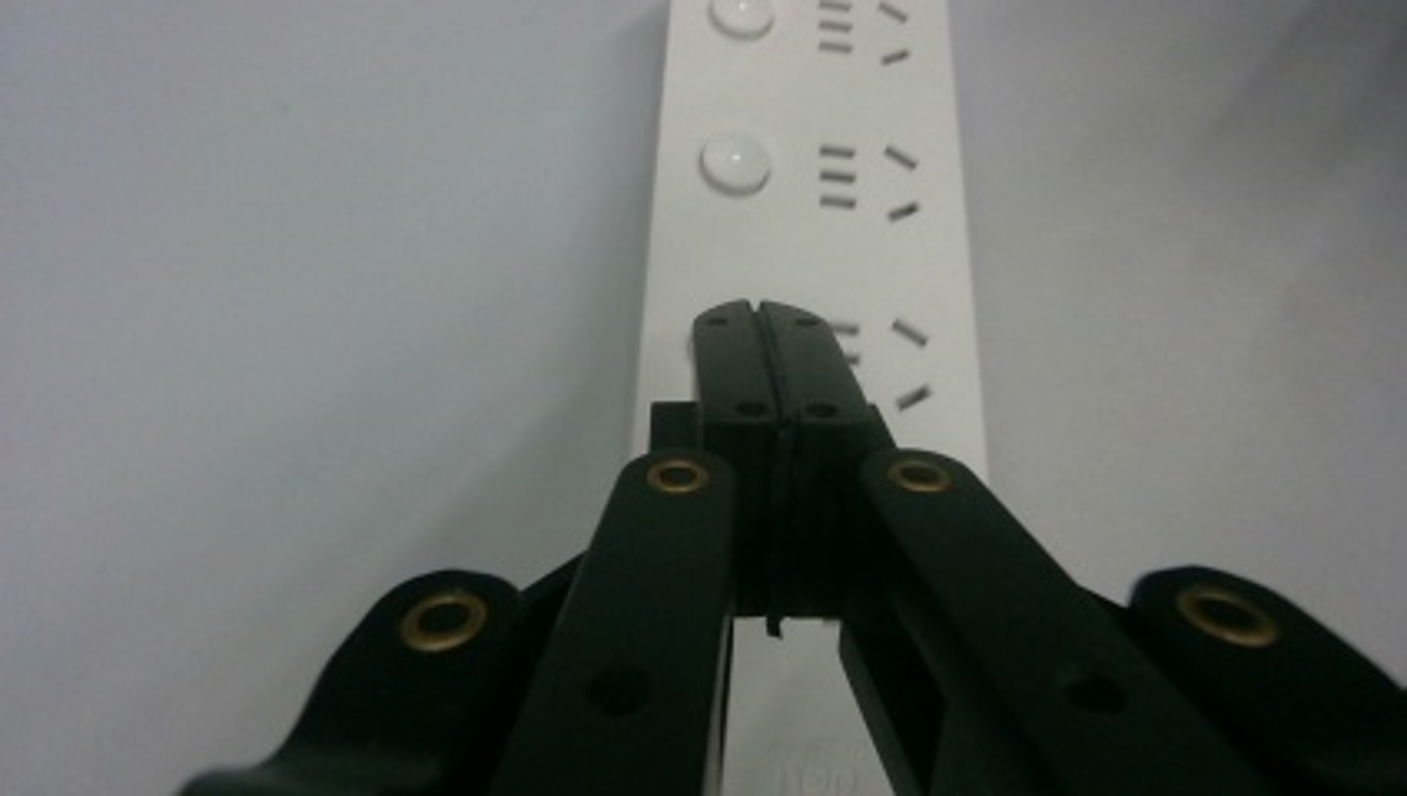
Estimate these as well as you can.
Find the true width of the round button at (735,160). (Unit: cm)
about 1.4 centimeters
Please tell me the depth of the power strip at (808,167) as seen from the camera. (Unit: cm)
about 15.6 centimeters
